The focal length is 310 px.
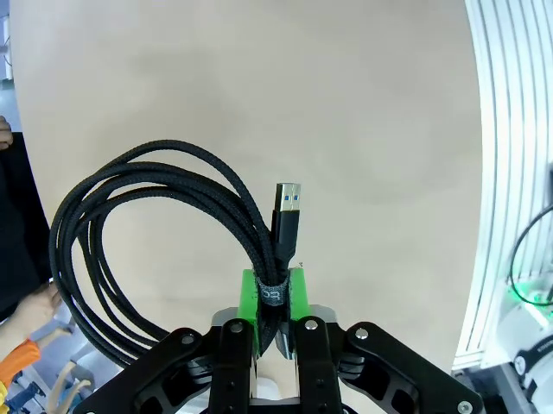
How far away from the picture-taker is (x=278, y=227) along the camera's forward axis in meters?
0.13

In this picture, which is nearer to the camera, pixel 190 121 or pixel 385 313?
pixel 190 121

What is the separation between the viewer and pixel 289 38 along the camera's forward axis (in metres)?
0.28

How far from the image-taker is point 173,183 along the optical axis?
12.7cm

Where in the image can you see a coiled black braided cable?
(156,234)

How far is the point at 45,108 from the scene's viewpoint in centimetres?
33.6

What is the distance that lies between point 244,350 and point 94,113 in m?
0.36

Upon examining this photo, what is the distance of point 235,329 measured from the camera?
102mm

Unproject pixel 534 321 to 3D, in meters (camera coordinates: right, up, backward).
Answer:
(0.493, -0.209, -0.424)

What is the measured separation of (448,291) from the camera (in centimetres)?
34.9

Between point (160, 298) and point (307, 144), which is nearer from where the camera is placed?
point (307, 144)

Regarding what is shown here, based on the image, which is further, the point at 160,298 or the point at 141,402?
the point at 160,298

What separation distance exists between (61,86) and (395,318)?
0.54 metres

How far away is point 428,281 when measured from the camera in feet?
1.14

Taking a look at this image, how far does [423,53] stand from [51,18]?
0.47m

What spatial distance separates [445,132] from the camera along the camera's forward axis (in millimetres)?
285

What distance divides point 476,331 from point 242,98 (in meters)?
0.64

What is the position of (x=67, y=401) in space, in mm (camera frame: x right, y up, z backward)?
(-1795, -1636, -1912)
